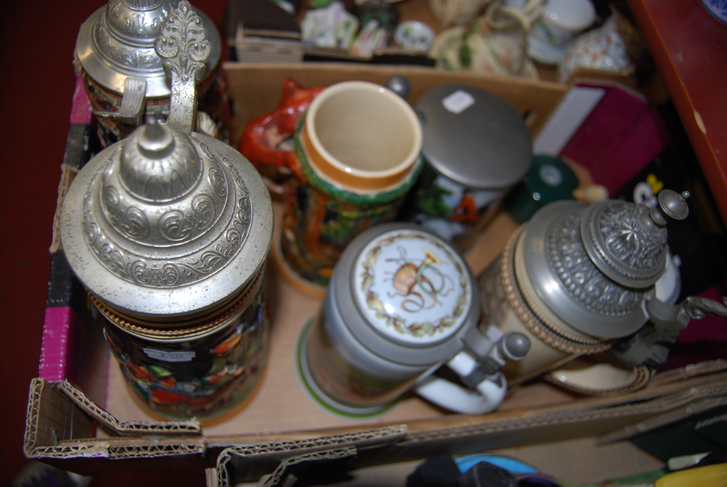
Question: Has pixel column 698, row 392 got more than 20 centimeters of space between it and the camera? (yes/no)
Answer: yes

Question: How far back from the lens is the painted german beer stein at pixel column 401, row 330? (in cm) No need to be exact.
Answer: 30 centimeters

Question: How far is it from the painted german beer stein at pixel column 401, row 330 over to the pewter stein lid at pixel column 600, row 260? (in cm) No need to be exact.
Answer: 11 centimeters

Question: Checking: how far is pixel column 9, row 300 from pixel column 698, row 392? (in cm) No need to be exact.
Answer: 47 centimeters

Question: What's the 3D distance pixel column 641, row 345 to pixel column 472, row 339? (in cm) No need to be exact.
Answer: 10 centimeters

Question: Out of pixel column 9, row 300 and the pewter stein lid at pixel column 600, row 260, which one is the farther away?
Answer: pixel column 9, row 300

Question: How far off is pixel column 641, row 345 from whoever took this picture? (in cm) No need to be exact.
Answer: 32 centimeters

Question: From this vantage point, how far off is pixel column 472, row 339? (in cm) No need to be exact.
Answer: 30 centimeters

